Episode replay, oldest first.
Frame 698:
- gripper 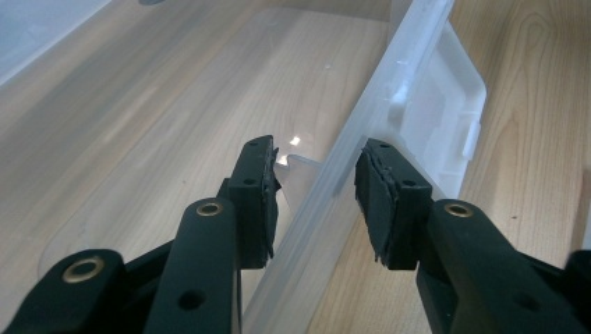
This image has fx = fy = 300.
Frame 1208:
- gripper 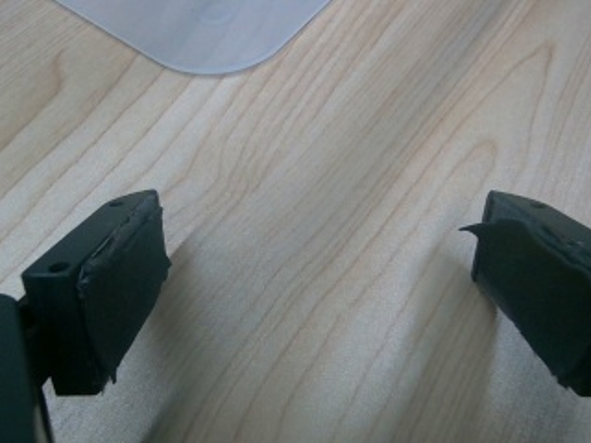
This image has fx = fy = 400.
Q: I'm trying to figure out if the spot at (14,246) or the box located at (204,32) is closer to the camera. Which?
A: Should be the spot at (14,246).
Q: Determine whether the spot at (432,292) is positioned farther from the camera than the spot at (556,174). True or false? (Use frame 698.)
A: False.
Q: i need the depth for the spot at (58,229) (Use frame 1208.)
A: Maybe 106 mm.
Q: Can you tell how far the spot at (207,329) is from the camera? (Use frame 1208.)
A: 96 mm or so.
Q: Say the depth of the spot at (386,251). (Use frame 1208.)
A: Depth: 105 mm.
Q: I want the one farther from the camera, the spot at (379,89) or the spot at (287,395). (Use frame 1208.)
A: Farther: the spot at (379,89)
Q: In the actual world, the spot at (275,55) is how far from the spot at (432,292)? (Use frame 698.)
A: About 241 mm apart.
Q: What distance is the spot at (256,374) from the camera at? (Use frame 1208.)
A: That's 92 mm.
